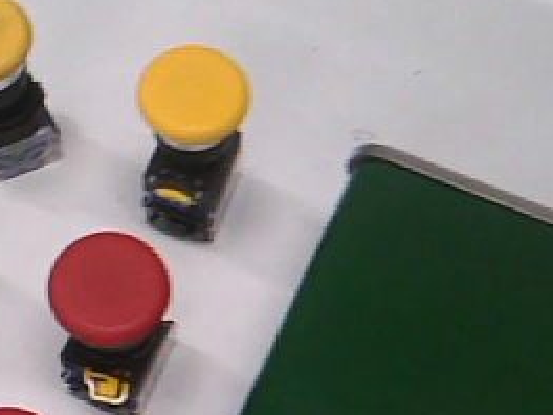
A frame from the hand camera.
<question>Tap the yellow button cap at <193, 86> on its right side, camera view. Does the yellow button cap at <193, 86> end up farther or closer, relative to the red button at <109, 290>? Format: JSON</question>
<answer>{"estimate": "closer"}</answer>
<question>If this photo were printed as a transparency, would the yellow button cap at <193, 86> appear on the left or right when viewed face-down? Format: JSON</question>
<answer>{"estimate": "right"}</answer>
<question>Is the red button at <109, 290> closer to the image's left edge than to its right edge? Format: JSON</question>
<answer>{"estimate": "yes"}</answer>
